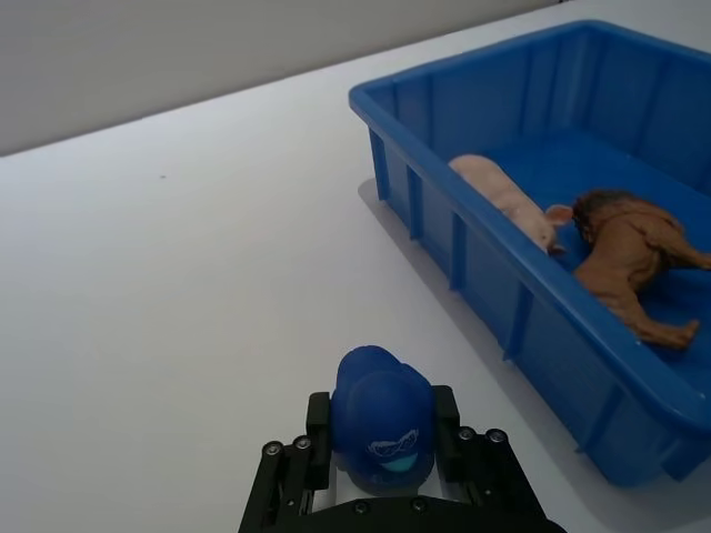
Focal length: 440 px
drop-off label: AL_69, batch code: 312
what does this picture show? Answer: a black gripper is holding a small blue toy near a blue plastic bin with a toy pig and a toy lion inside.
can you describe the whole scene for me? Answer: a black gripper at the bottom is holding a rounded dark blue toy over a white surface. to the right is a blue plastic bin with a pink toy pig and a brown toy lion lying in it. a plain grey wall runs along the back.
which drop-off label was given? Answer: AL_69
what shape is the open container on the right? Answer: it's rectangular with rounded corners.
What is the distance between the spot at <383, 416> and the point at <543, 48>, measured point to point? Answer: Around 249 millimetres
